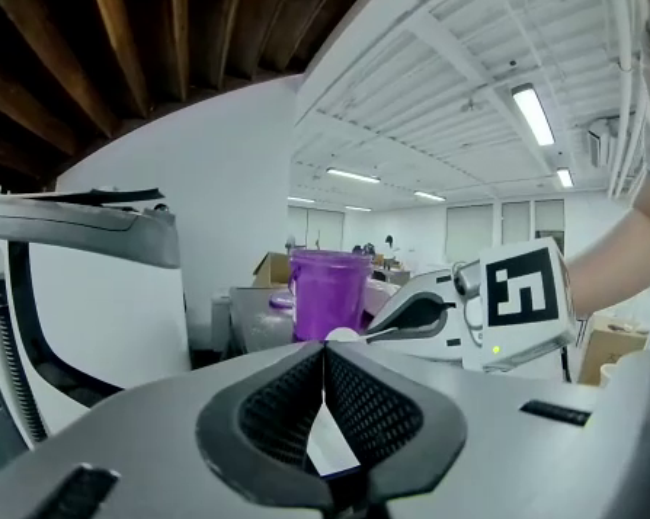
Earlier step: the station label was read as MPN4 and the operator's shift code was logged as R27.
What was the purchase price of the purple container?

The photo cannot show that

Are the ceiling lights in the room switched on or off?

Switched on

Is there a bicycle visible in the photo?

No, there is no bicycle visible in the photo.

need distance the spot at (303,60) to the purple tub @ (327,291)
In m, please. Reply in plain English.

The distance from the spot at (303,60) to the purple tub @ (327,291) is 2.11m.

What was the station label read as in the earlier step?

MPN4

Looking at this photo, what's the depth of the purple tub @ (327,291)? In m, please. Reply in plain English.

The purple tub @ (327,291) is at a depth of 0.38m.

